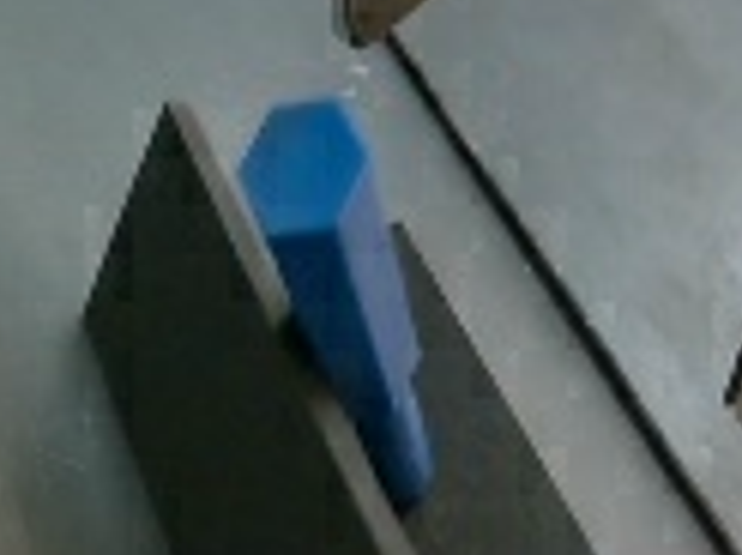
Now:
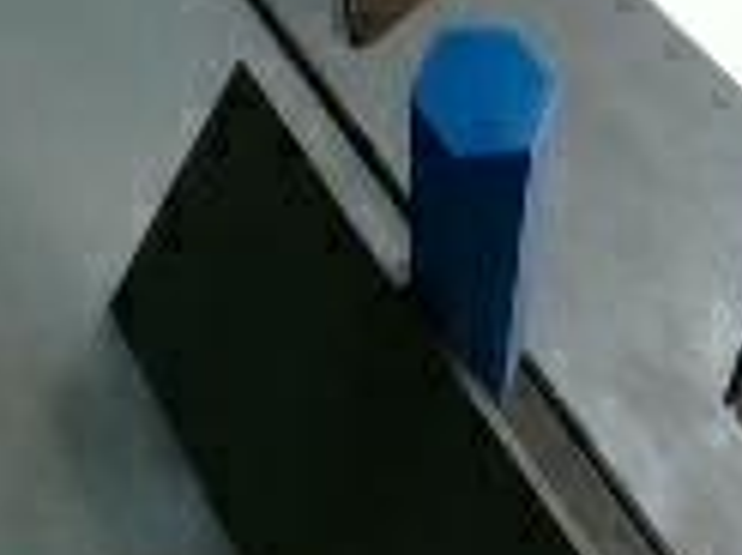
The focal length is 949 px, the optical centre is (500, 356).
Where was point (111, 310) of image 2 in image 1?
[83, 317]
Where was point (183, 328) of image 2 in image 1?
[131, 343]
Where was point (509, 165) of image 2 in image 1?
[321, 240]
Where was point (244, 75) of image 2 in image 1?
[169, 122]
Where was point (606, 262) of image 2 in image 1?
[648, 183]
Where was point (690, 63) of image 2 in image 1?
out of view
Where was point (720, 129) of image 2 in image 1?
out of view
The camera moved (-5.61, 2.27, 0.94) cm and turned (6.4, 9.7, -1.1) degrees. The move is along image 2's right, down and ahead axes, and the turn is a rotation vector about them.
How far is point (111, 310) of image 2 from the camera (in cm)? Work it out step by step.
Match in image 1: (83, 317)
Lens distortion: small, but non-square pixels can throw off triangulation
Depth ≈ 19.6 cm
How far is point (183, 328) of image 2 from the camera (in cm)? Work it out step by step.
Match in image 1: (131, 343)
Lens distortion: small
Without the rotation = (131, 343) rotated by (-6.4, -9.7, 1.1) degrees = (-72, 444)
Disparity in x = -72 - 183 = -255 px
Pixels from centre = -72 - 500 = -572 px
Depth = (focal length · move right - pixels from centre · move ahead) / disparity = (949 · (-5.61) - (-572) · 0.94) / (-255) = (-5323.89 - (-537.68)) / (-255) = -4786.21 / (-255) = 18.8 cm
